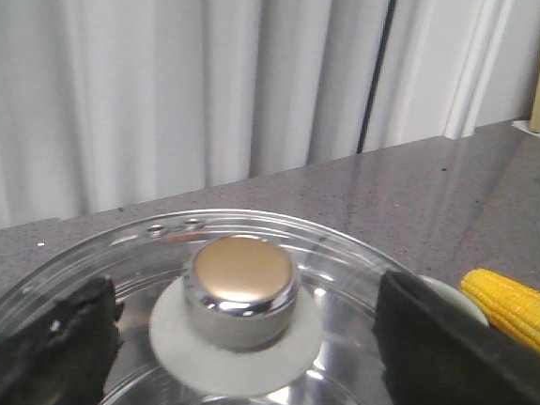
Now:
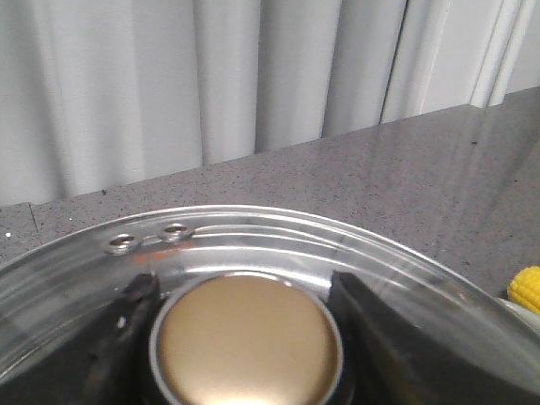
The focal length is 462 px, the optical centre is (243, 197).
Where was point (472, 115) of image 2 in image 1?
[445, 145]
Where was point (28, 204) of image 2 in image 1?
[56, 219]
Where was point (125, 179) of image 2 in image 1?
[138, 199]
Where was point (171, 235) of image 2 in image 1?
[189, 225]
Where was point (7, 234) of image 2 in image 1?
[40, 243]
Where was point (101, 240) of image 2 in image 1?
[140, 228]
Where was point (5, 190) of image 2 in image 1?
[36, 207]
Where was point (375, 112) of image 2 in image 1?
[353, 143]
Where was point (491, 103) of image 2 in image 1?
[462, 135]
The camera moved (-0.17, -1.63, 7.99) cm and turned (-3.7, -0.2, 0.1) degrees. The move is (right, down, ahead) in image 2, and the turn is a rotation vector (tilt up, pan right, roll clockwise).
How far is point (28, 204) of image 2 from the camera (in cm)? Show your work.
In image 1: (56, 219)
Lens distortion: small
Without the rotation = (56, 219) rotated by (3.7, 0.2, -0.1) degrees = (58, 189)
Parallax in x = 58 - 28 = 30 px
Pixels from centre = 58 - 243 = -185 px
Depth = (focal length × move right - pixels from centre × move ahead) / parallax = (462 × (-0.17) - (-185) × 7.99) / 30 = (-78.54 - (-1478.15)) / 30 = 1399.61 / 30 = 46.7 cm
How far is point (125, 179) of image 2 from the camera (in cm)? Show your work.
In image 1: (138, 199)
Lens distortion: small
Without the rotation = (138, 199) rotated by (3.7, 0.2, -0.1) degrees = (139, 169)
Parallax in x = 139 - 125 = 14 px
Pixels from centre = 139 - 243 = -104 px
Depth = (focal length × move right - pixels from centre × move ahead) / parallax = (462 × (-0.17) - (-104) × 7.99) / 14 = (-78.54 - (-830.96)) / 14 = 752.42 / 14 = 53.7 cm
